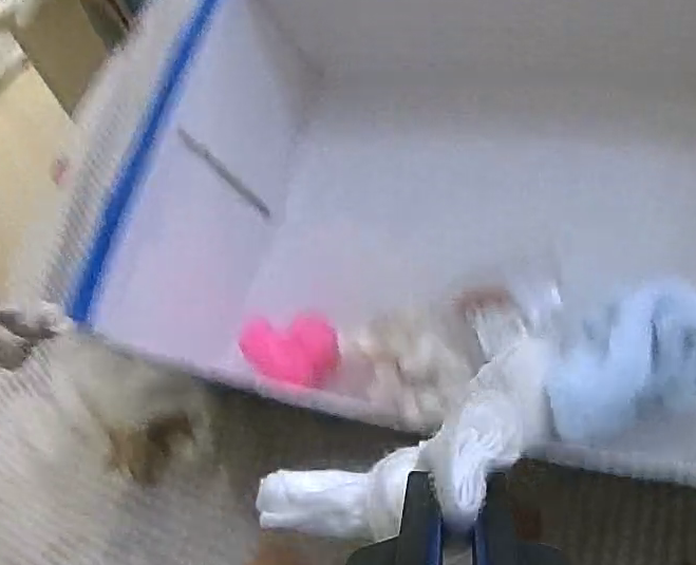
The spot at 617,205 vs the spot at 446,80, which is nearer the lens? Tell me briefly.
the spot at 617,205
The spot at 626,384 vs the spot at 574,198, which is nearer the lens? Tell me briefly.
the spot at 626,384
The spot at 285,148 vs the spot at 113,283, which is nearer the lens? Tell me briefly.
the spot at 113,283
how far apart the spot at 446,80 and the spot at 617,205
Roughly is fine. Tell me briefly.
Around 14 cm.
Quick one: depth of the spot at 267,60? Roughly is fine. Answer in a sentence.
It's about 38 cm away.
How far is the spot at 267,60 to the spot at 113,283? Roughly is fine. Tell me briefly.
Roughly 17 cm.
